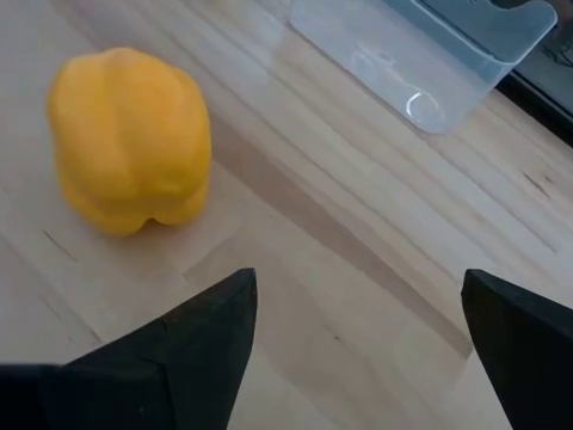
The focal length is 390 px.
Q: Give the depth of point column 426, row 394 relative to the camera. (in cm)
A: 20.2 cm
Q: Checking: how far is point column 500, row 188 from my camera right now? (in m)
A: 0.297 m
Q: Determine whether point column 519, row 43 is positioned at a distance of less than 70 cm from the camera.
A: Yes
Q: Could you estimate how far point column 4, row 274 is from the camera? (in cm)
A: 19.3 cm
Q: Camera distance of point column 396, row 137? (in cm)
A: 29.9 cm
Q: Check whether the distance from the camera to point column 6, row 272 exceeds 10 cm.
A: Yes
